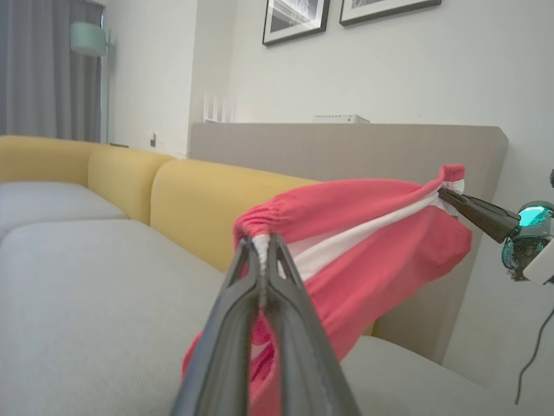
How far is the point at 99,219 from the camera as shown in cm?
129.2

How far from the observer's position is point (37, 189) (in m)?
1.666

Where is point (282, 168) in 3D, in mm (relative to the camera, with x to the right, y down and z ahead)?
(23, -170, 1234)

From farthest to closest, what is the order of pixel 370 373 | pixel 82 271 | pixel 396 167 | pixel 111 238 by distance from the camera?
pixel 111 238 > pixel 396 167 > pixel 82 271 > pixel 370 373

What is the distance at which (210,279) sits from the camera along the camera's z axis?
2.805ft

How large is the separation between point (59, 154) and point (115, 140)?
0.663 metres

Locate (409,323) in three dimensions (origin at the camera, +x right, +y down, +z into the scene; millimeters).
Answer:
(415, 364, 886)

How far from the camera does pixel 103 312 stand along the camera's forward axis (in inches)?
23.24

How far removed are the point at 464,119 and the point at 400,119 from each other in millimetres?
221

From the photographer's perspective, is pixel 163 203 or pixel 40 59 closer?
pixel 163 203

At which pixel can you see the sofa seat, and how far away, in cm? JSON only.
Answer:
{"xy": [93, 278], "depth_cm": 72.6}

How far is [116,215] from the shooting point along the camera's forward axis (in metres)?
1.425

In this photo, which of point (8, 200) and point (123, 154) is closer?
point (8, 200)

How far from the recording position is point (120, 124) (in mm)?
2570

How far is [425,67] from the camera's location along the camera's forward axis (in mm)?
1103

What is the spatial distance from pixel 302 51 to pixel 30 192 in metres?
1.741

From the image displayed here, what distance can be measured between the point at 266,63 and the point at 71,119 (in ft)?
7.864

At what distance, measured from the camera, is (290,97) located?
5.067 feet

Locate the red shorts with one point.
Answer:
(365,254)
